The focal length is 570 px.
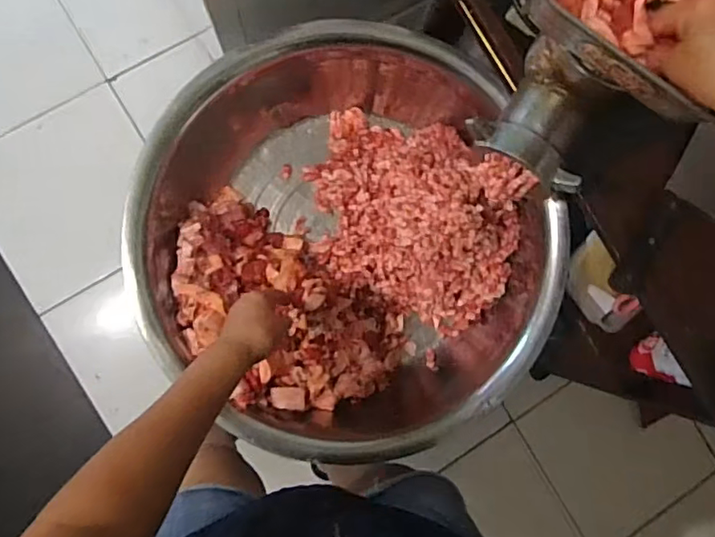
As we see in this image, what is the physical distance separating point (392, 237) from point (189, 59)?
718 mm

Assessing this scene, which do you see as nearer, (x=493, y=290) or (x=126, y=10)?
(x=493, y=290)

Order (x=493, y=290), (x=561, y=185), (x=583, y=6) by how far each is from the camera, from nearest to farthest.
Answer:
(x=583, y=6), (x=561, y=185), (x=493, y=290)

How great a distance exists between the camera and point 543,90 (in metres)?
0.532

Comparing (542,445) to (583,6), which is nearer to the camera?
(583,6)

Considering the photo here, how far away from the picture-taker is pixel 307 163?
948 millimetres

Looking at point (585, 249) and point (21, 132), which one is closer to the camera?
point (585, 249)

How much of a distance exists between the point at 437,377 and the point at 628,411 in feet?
1.992

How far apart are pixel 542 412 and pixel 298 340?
781 millimetres

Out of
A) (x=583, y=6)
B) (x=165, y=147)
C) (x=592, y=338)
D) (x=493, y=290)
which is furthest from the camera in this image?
(x=592, y=338)

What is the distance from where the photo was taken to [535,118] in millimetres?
531

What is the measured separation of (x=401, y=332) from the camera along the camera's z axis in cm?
91.9

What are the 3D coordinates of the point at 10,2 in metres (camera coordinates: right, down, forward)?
(-0.780, -0.598, 1.300)

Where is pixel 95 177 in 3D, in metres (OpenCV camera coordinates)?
(-0.610, -0.212, 1.356)

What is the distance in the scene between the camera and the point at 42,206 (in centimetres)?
131.0

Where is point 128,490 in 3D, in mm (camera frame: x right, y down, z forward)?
(-166, 161, 433)

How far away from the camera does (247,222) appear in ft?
2.963

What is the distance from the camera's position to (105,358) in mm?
1312

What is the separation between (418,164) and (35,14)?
1.052 meters

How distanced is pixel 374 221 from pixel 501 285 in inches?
8.61

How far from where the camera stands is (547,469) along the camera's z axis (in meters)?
1.390

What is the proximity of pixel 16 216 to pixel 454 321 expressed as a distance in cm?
99.3

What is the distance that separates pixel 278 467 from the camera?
4.330 ft
